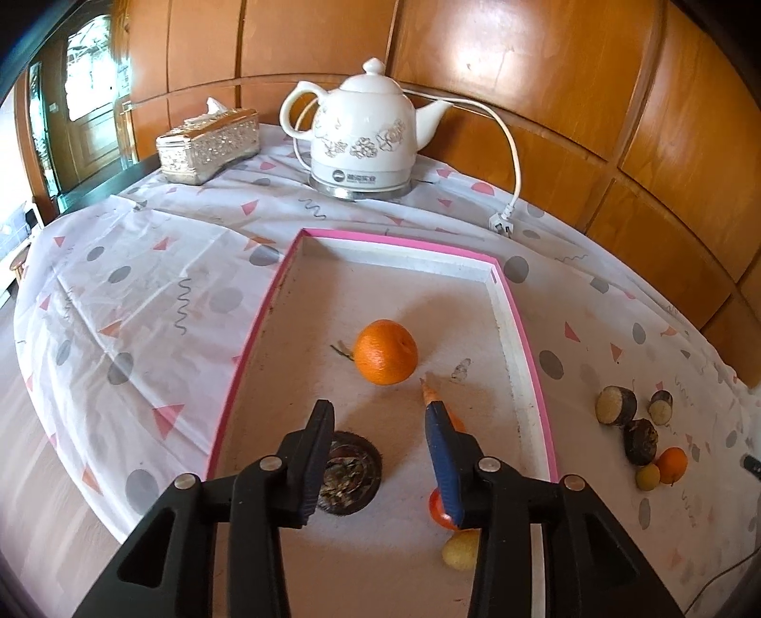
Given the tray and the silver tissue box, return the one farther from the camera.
Comparing the tray with the silver tissue box, the object at greater depth is the silver tissue box.

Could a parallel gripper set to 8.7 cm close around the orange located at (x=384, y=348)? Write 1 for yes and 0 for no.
1

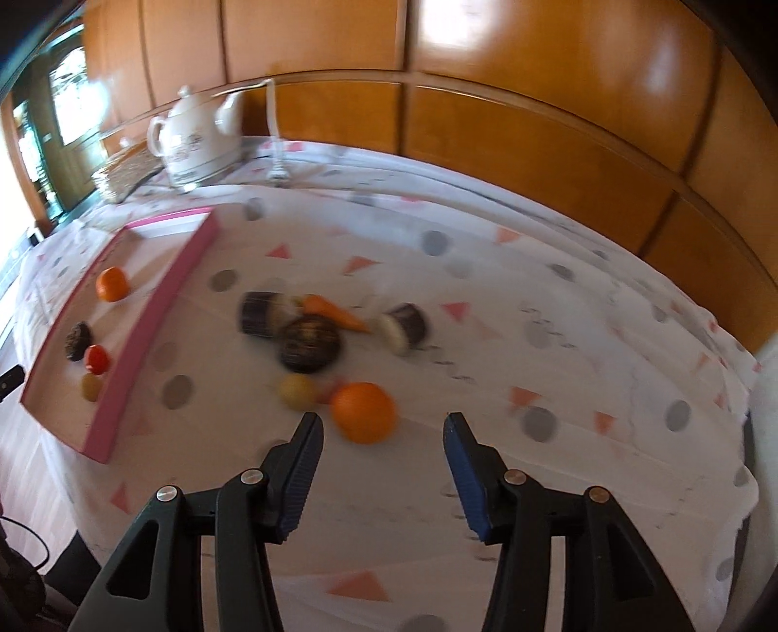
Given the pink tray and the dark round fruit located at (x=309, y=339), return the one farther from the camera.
Comparing the pink tray with the dark round fruit located at (x=309, y=339), the object at greater depth is the pink tray.

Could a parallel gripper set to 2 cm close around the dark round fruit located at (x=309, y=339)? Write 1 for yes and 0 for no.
0

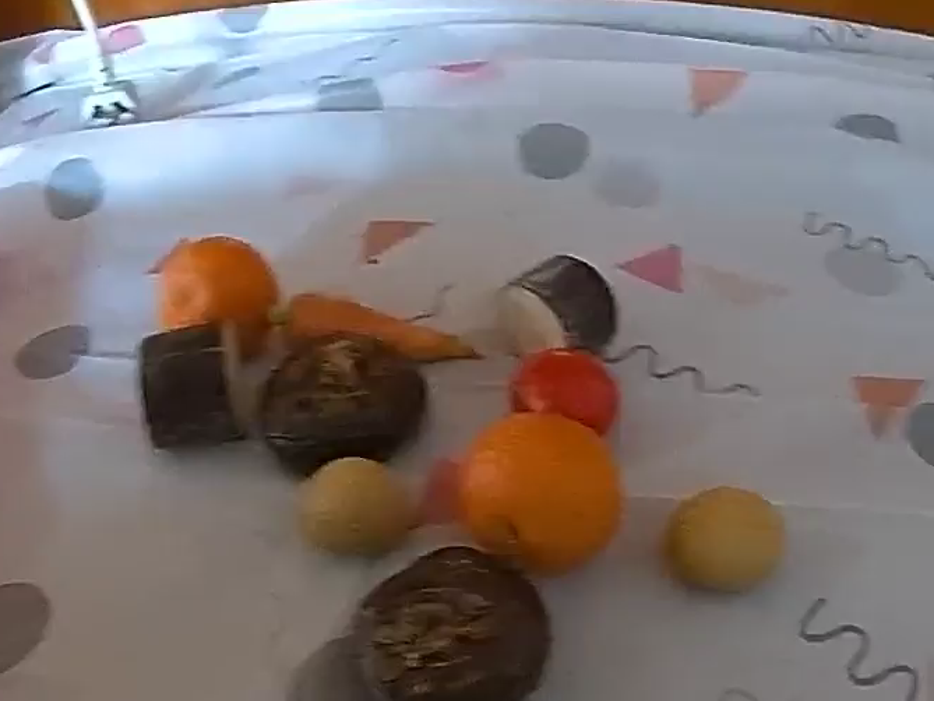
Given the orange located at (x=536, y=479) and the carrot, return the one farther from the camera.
Comparing the orange located at (x=536, y=479) with the carrot, the object at greater depth is the carrot.

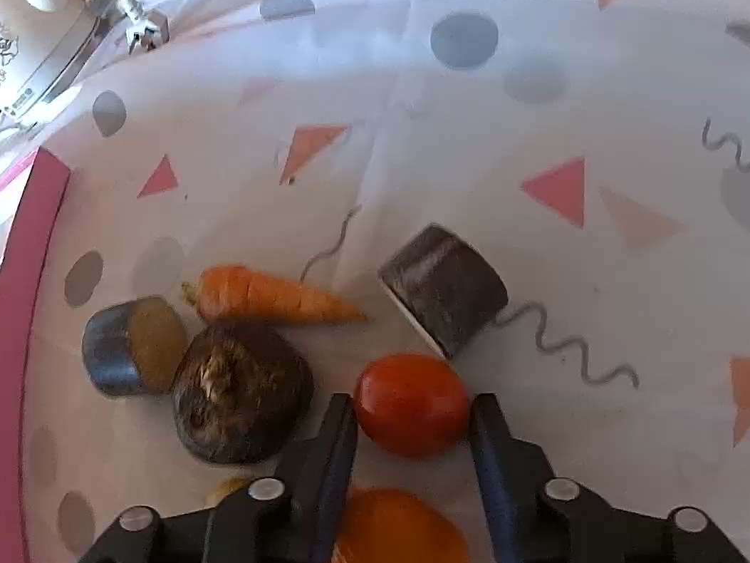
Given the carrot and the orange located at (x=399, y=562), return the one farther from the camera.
Comparing the carrot with the orange located at (x=399, y=562), the object at greater depth is the carrot.

